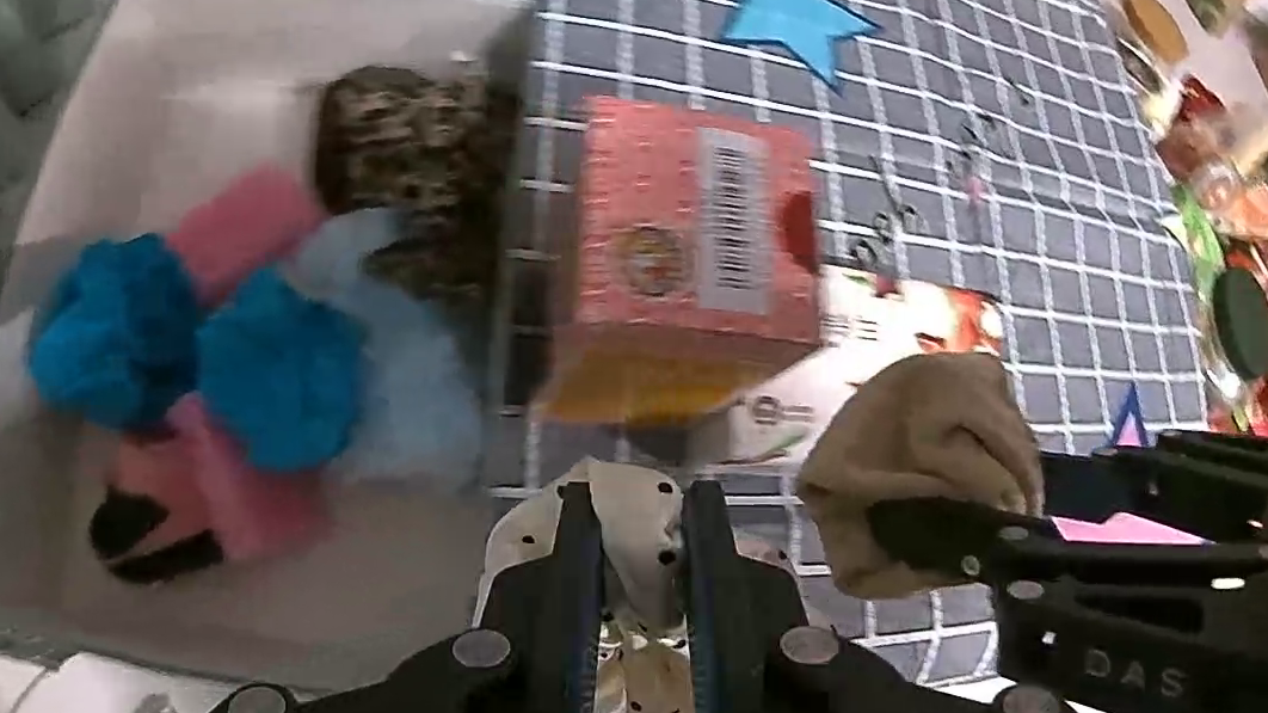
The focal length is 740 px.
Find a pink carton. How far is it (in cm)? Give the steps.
Pixel: (693, 258)
Endpoints: (569, 255), (818, 296)
Apparent span = √((818 - 569)² + (296 - 255)²) = 252 px
Real span ≈ 7.7 cm
Depth = focal length · real span / apparent span = 740 · 7.7 / 252 = 22.6 cm
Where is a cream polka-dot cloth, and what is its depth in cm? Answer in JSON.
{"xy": [646, 706], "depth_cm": 13.2}
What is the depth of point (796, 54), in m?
0.453
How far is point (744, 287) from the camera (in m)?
0.215
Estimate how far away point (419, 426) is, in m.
0.272
